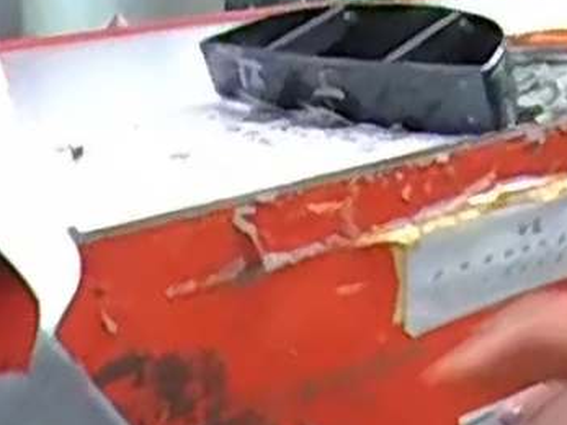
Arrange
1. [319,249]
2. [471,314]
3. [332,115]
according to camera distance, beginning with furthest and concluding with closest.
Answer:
[332,115], [471,314], [319,249]

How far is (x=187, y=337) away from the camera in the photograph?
39.7 centimetres

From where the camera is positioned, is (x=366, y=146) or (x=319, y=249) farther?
(x=366, y=146)

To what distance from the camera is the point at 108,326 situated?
37.7 centimetres

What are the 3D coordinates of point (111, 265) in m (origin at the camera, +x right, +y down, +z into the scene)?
(-0.052, 0.016, 0.370)

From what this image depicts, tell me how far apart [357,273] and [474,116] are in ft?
0.317

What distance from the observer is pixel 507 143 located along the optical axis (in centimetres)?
48.4

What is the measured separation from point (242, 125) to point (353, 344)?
5.83 inches

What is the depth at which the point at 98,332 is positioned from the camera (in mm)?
375

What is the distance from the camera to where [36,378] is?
12.88 inches

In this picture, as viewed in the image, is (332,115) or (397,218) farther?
(332,115)

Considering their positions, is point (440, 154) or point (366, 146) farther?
point (366, 146)

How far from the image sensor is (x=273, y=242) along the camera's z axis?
0.414m

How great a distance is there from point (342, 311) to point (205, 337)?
63 millimetres

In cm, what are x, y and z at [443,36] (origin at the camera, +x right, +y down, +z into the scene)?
(7.0, -7.7, 54.1)

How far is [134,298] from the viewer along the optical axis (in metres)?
0.379

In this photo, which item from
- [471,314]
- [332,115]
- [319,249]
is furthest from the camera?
[332,115]

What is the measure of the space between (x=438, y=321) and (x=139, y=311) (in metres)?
0.140

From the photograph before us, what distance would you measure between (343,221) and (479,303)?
8.3 cm

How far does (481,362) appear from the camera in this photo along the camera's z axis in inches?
14.04

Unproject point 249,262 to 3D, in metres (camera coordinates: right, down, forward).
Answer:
(-0.011, 0.017, 0.408)

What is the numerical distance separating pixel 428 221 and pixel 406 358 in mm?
53

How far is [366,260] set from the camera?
1.450ft
